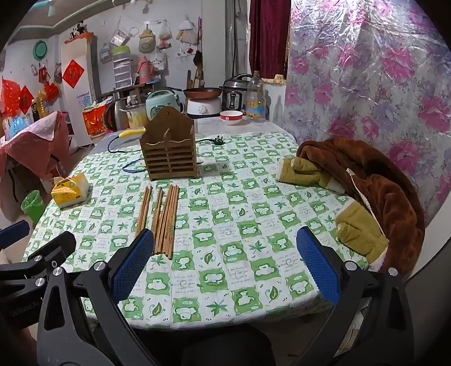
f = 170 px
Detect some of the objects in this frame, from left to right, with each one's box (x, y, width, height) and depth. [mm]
pink thermos: [138, 56, 15, 28]; 1645 mm
wooden chopstick: [156, 185, 17, 69]; 332 mm
wooden chopstick: [163, 186, 14, 71]; 291 mm
brown frying pan: [184, 88, 38, 11]; 908 mm
white red bowl: [220, 111, 23, 14]; 830 mm
black electric pressure cooker: [222, 74, 30, 37]; 959 mm
clear plastic bottle: [246, 70, 20, 52]; 867 mm

